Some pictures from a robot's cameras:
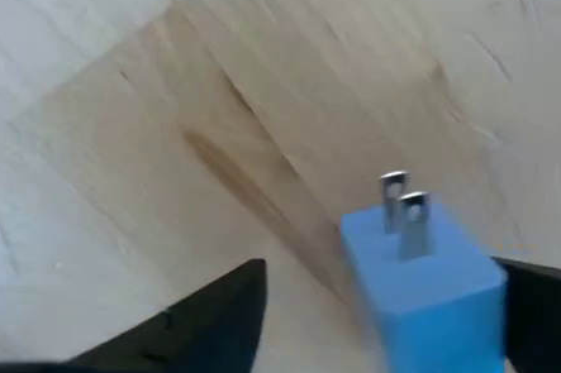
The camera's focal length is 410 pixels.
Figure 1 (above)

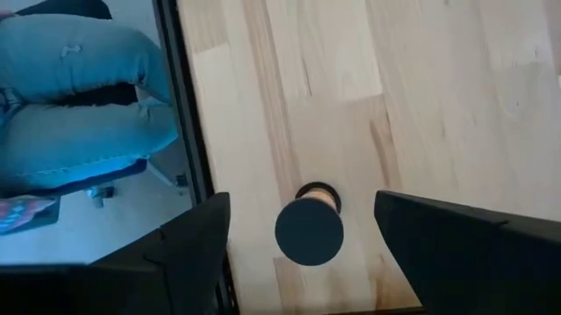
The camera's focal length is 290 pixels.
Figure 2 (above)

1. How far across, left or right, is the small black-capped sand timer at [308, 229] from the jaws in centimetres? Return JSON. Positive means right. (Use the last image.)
{"right_cm": 0.9}
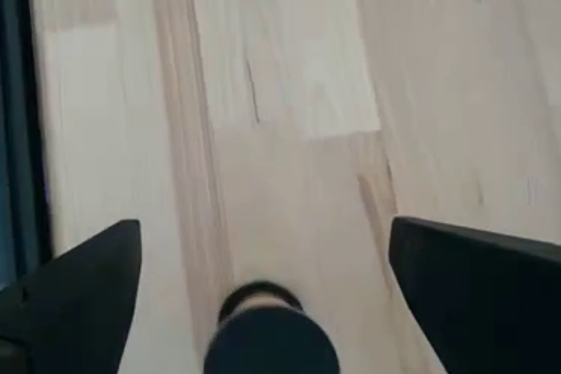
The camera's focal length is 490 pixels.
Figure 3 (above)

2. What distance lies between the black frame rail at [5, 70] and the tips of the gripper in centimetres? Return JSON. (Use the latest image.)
{"answer_cm": 23.5}
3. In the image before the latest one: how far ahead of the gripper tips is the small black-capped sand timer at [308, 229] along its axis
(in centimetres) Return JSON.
{"answer_cm": 6.5}
